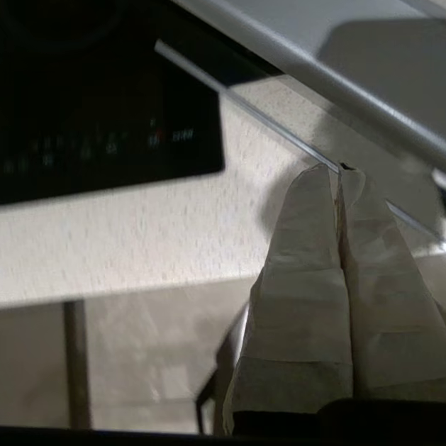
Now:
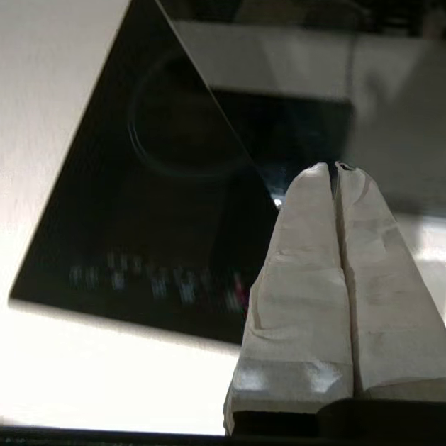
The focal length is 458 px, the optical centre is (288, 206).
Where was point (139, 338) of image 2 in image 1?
[86, 202]
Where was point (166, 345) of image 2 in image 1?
[111, 200]
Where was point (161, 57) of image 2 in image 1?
out of view
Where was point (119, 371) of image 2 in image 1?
[79, 236]
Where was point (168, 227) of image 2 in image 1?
[76, 97]
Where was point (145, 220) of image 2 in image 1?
[53, 97]
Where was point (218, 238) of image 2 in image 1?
[124, 90]
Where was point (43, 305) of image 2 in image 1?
out of view
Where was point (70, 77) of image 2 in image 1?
out of view
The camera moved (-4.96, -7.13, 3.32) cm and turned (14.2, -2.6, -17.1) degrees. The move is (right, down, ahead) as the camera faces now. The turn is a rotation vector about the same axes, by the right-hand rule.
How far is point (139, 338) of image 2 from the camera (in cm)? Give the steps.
In image 1: (86, 202)
Lens distortion: small
Corrected for the turn = (86, 202) rotated by (-14.2, 2.6, 17.1) degrees = (101, 258)
Parallax in y = 258 - 338 = -80 px
Pixels from centre = 258 - 206 = 52 px
Depth = (focal length * move down - pixels from centre * move ahead) / parallax = (458 * (-7.13) - 52 * 3.32) / (-80) = (-3265.54 - 172.64) / (-80) = -3438.18 / (-80) = 43.0 cm
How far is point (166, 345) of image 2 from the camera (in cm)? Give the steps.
In image 1: (111, 200)
Lens distortion: small
Corrected for the turn = (111, 200) rotated by (-14.2, 2.6, 17.1) degrees = (125, 263)
Parallax in y = 263 - 345 = -82 px
Pixels from centre = 263 - 206 = 57 px
Depth = (focal length * move down - pixels from centre * move ahead) / parallax = (458 * (-7.13) - 57 * 3.32) / (-82) = (-3265.54 - 189.24) / (-82) = -3454.78 / (-82) = 42.1 cm
